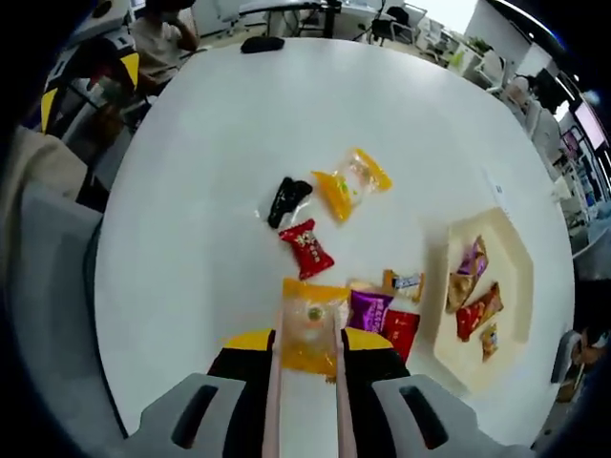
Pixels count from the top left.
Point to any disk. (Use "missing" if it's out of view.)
missing
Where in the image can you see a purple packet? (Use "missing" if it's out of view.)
(359,309)
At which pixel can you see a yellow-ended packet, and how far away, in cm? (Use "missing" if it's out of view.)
(352,181), 17.3 cm
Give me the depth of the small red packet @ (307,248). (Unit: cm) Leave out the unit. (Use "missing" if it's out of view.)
15.9
